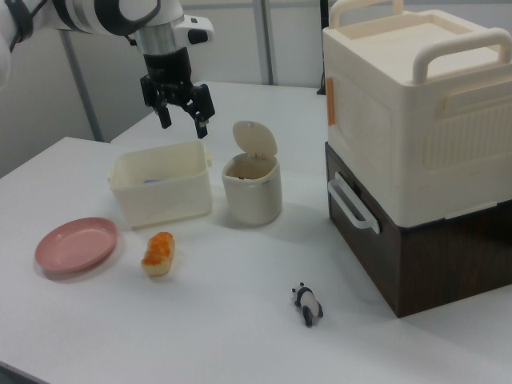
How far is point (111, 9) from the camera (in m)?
0.67
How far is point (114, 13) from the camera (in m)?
0.67
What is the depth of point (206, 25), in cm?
79.9
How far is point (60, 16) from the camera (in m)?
0.71
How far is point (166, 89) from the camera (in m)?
0.87
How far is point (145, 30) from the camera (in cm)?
76.7
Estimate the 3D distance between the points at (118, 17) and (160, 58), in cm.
14.1
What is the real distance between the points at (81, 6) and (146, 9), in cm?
9.0
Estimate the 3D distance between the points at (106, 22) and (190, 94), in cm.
21.9
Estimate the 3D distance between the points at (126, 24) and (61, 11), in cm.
10.3
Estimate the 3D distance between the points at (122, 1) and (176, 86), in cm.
20.4
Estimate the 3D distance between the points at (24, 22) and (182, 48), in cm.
25.0
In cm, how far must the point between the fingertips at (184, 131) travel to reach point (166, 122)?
4.4
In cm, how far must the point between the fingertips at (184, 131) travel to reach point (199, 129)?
5.4
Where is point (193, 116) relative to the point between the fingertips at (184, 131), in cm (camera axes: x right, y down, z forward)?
2.4, -2.0, -5.9
